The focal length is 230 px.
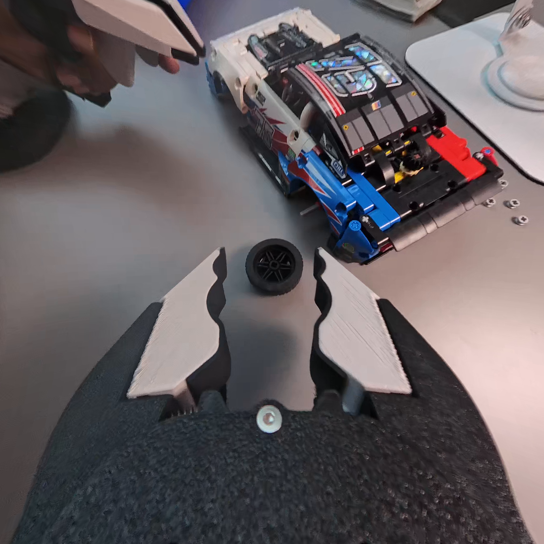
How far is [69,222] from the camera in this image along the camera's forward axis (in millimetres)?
208

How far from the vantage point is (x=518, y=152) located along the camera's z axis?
20.9 centimetres

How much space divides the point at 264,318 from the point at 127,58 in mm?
202

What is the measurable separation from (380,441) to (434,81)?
1.135 ft

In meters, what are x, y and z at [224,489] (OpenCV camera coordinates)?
(-0.009, 0.040, 0.042)

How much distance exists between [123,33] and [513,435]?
338mm

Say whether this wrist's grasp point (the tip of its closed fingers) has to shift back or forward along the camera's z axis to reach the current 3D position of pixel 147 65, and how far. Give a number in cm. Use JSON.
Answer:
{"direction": "forward", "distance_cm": 12.7}

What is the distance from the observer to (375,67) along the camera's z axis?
15.8 cm

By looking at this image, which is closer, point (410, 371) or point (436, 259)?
point (410, 371)

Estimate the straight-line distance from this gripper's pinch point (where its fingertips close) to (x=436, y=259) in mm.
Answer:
135

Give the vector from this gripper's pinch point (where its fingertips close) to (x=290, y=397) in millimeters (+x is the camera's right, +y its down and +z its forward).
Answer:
(13, 99, 2)

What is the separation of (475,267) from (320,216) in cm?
12.7

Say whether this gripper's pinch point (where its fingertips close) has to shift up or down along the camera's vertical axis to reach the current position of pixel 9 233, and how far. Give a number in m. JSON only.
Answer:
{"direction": "up", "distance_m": 0.021}

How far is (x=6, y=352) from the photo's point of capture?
0.171 m

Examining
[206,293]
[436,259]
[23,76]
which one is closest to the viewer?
[206,293]

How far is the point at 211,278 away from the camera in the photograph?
104 millimetres

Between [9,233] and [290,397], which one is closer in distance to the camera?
[290,397]

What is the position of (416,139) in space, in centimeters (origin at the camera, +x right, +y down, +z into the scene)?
(9.8, -8.9, 15.4)

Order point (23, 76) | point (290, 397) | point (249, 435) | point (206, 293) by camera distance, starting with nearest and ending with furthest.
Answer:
point (249, 435) < point (206, 293) < point (290, 397) < point (23, 76)

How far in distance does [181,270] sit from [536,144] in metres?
0.341

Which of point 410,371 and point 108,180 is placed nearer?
point 410,371

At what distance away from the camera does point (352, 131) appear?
147 millimetres

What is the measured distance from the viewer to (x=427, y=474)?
4.4cm

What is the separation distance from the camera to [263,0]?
31.8cm

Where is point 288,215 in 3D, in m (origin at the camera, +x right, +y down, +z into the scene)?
(0.015, -0.050, 0.202)

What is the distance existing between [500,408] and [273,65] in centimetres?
30.5

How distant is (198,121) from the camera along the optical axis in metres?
0.245
